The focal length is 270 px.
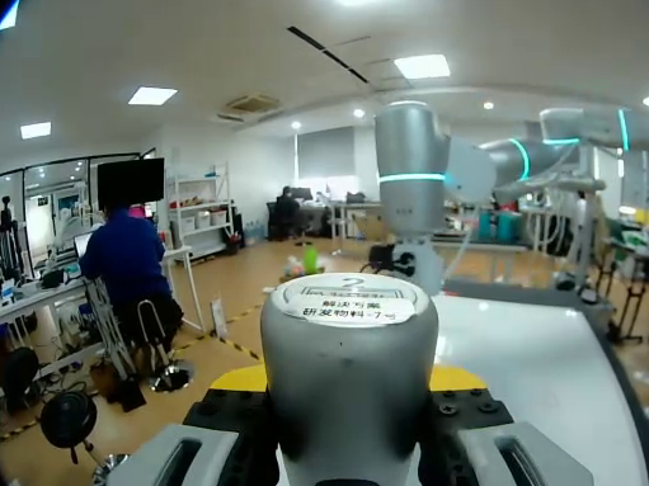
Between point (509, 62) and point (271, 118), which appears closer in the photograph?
point (509, 62)

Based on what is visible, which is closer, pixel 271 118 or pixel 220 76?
pixel 220 76

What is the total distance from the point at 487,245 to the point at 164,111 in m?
4.539

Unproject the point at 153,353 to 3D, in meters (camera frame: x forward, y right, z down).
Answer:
(1.344, -1.104, 0.675)

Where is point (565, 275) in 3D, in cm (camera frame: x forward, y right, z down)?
(164.0, 210.0, 27.8)

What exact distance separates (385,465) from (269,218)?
592.9 cm

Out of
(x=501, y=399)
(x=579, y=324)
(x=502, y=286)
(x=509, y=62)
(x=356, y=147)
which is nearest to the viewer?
(x=501, y=399)

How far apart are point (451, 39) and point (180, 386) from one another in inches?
147.32

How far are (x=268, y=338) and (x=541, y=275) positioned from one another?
3.618 metres

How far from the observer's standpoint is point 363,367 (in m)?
0.060

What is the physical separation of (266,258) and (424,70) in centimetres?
370.2

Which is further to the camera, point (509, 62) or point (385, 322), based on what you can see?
point (509, 62)

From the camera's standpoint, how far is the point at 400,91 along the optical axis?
3.497 m

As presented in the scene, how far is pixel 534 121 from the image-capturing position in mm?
3464

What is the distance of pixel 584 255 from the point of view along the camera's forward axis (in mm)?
1405

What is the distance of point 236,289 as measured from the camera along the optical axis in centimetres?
305.3

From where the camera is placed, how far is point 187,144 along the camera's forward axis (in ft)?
14.000

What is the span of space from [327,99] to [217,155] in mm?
2328

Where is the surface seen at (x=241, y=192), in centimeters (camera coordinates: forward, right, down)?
(527.8, -170.2, -103.7)

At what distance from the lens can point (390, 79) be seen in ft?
10.464

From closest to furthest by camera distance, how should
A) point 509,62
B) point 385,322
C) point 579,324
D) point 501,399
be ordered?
point 385,322 → point 501,399 → point 579,324 → point 509,62

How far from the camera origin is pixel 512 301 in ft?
1.964

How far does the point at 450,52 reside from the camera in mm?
2210
